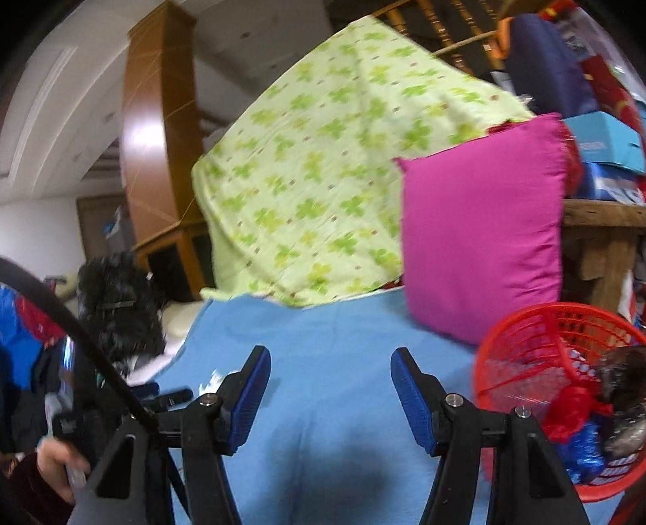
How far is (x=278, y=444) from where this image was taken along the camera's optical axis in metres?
0.277

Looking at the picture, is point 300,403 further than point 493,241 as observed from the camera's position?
Yes

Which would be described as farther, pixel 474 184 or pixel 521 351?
pixel 474 184

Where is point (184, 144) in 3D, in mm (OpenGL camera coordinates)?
(-750, 655, -1099)

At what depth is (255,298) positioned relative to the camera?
0.815 m

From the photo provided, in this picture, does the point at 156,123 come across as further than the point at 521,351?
Yes

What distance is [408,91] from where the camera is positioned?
635 mm

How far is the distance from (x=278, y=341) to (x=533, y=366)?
1.824 ft

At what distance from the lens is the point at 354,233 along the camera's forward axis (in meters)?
0.999

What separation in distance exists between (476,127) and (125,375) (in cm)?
119.9

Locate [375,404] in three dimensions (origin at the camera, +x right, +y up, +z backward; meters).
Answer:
(0.078, -0.207, -0.320)

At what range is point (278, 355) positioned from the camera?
540 mm

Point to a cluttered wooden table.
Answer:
(604, 212)

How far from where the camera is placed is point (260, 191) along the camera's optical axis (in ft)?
3.608

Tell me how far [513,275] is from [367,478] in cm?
31.3

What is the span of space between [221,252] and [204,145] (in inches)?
27.97

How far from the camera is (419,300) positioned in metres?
0.483

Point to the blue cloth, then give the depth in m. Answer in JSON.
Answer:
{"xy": [335, 445], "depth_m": 0.261}

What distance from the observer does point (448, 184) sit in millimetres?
367
